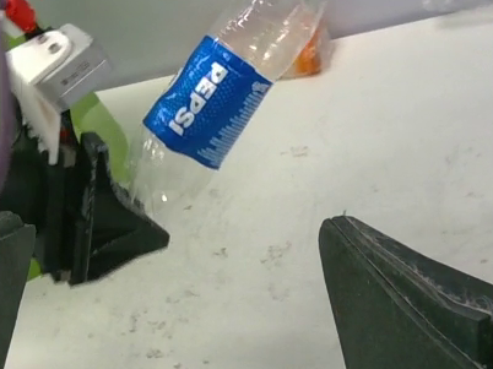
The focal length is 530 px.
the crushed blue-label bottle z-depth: 344 millimeters
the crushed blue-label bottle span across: 56 millimeters
